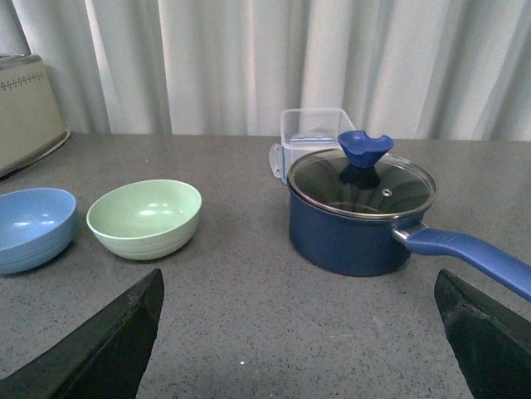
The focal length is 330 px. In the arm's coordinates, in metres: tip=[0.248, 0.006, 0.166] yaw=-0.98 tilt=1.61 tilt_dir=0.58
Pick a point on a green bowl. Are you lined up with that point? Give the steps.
Green bowl: pixel (143, 220)
Going straight down, the gripper lands: below the image
Offset right in the image ≈ -0.179 m
Offset up in the image ≈ 0.307 m
Image right, in the arm's axes = (cos(yaw), sin(yaw)) = (cos(-0.98), sin(-0.98)) = (0.557, -0.830)
Image up, in the arm's axes = (-sin(yaw), cos(yaw)) = (0.830, 0.557)
Move = offset right * image right + offset up * image up = -0.179 * (0.557, -0.830) + 0.307 * (0.830, 0.557) = (0.155, 0.320) m
Goal = tip + move = (0.248, 0.006) + (0.155, 0.320) = (0.403, 0.326) m
Distance to move = sqrt(0.155^2 + 0.320^2) = 0.356 m
Lined up (within 0.02 m)? 0.356 >= 0.02, so no
